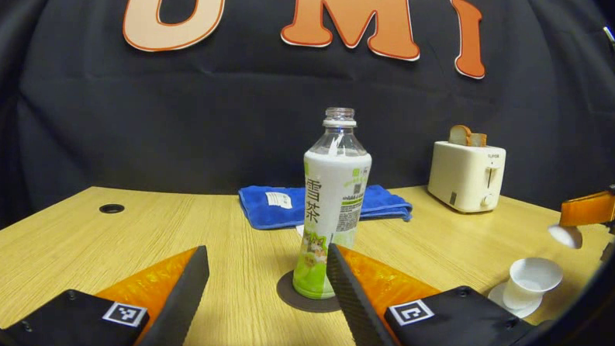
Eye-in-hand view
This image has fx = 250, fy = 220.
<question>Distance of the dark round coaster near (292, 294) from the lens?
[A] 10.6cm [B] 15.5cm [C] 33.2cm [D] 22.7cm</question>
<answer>[D]</answer>
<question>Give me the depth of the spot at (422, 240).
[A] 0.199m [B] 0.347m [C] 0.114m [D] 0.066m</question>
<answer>[B]</answer>
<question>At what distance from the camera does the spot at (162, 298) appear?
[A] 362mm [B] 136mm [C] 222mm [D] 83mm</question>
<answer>[D]</answer>
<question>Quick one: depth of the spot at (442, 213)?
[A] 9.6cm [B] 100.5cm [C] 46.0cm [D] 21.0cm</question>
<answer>[C]</answer>
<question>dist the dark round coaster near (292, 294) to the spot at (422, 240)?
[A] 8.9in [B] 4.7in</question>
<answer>[A]</answer>
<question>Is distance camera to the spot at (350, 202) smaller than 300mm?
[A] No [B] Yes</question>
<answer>[B]</answer>
